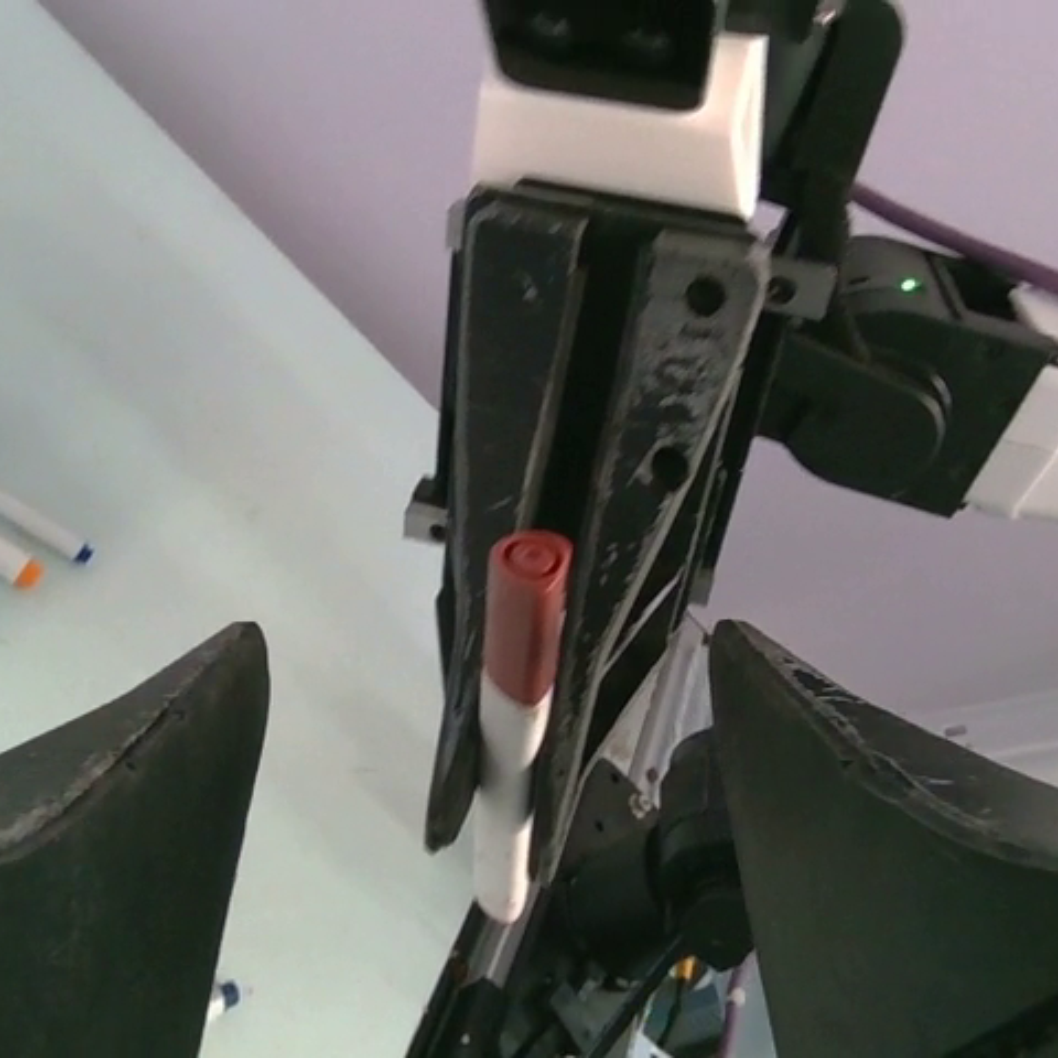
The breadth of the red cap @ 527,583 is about 0.012 m.
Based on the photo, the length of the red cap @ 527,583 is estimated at 0.028 m.
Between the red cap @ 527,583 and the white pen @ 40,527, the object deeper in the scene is the white pen.
